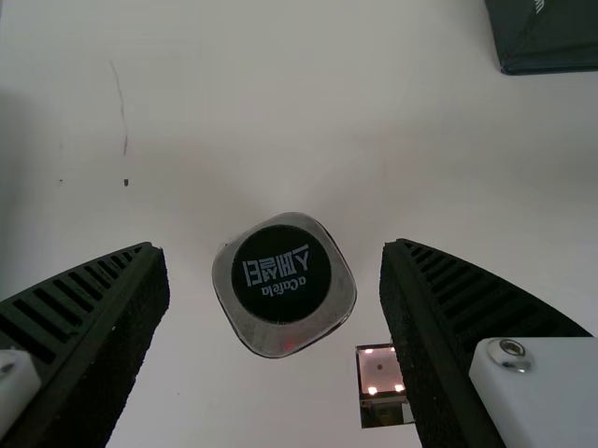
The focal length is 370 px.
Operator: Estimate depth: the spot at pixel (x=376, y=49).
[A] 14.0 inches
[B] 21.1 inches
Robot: [A] 14.0 inches
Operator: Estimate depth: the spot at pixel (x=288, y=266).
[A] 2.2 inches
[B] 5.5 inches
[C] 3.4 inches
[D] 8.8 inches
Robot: [B] 5.5 inches
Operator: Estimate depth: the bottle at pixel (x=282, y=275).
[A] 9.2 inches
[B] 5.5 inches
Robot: [B] 5.5 inches
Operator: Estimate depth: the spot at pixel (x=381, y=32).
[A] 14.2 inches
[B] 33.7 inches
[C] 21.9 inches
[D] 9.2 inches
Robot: [A] 14.2 inches
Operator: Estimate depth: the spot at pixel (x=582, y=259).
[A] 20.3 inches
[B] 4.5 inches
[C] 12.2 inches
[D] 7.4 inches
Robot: [C] 12.2 inches
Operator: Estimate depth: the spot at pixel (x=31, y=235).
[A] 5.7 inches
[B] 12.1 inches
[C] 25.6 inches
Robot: [B] 12.1 inches
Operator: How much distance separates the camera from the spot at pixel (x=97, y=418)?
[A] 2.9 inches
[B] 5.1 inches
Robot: [A] 2.9 inches
